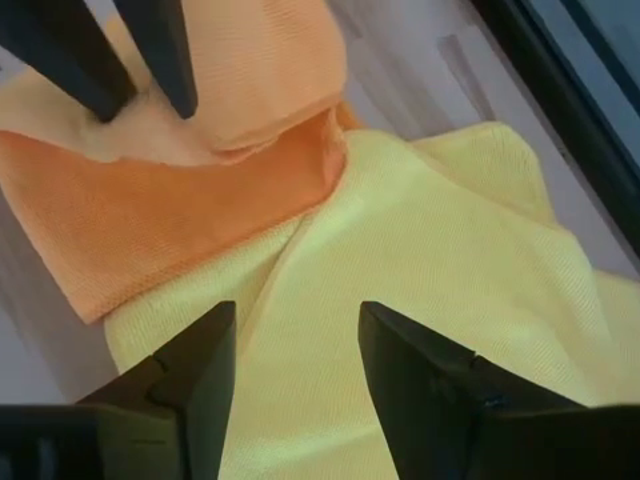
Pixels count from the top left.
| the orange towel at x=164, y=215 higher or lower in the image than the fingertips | higher |
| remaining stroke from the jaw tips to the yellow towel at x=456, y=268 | 14 cm |
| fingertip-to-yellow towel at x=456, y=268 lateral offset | right 11 cm |
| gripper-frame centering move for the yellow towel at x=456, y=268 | right 11 cm and down 5 cm |
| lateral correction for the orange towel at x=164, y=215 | left |
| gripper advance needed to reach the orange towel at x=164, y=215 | 13 cm |
